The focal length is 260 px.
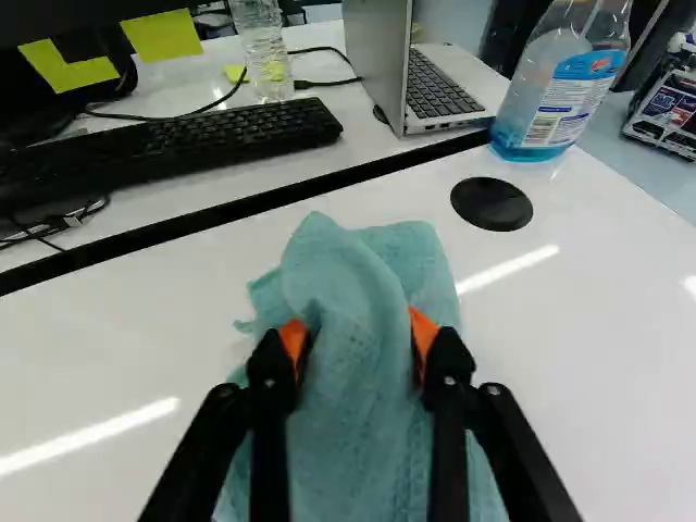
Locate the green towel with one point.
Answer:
(375, 262)

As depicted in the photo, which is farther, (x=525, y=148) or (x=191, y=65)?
(x=191, y=65)

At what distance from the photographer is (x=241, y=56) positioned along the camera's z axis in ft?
1.750

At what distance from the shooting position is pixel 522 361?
20.1 cm

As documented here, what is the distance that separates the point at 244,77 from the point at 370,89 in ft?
0.720

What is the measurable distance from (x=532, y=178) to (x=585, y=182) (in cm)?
6.7

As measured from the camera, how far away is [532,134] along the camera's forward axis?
0.302 meters

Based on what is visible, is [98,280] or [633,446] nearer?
[633,446]

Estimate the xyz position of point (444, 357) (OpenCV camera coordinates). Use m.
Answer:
(0.044, 0.044, 0.131)

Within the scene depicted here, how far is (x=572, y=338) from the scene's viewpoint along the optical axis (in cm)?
21.1

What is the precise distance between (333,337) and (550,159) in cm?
37.8

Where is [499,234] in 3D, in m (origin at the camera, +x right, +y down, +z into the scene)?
(0.149, -0.038, 0.271)

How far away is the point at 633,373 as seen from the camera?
0.640 feet

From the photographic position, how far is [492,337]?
0.211 m

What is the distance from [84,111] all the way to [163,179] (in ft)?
0.885

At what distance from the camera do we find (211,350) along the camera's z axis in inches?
8.01

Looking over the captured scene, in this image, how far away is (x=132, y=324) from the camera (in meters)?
0.215
